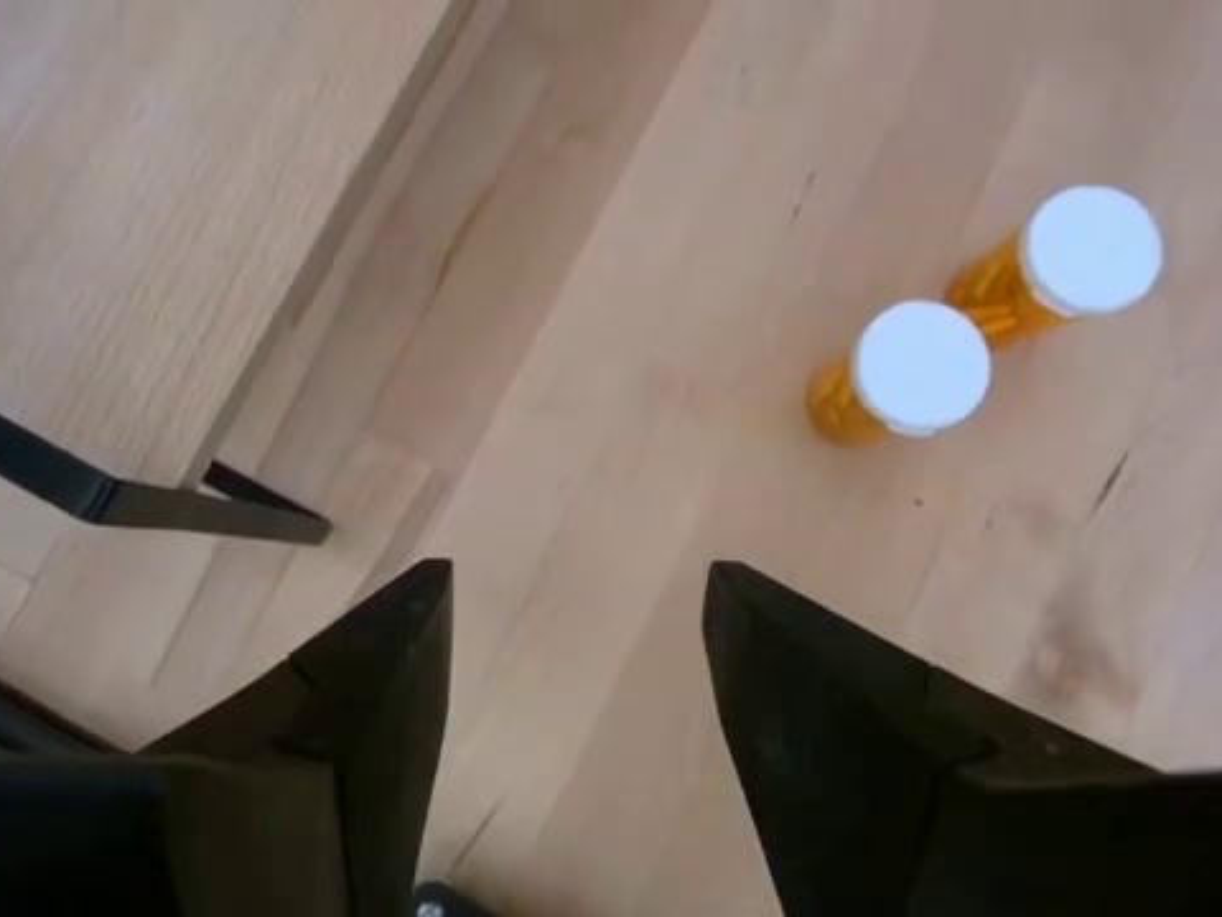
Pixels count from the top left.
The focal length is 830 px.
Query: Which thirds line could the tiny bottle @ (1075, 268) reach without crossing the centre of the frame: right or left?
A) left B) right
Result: B) right
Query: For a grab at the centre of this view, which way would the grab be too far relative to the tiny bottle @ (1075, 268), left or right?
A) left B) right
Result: A) left
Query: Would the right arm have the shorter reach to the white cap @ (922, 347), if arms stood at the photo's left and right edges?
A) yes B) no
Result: A) yes
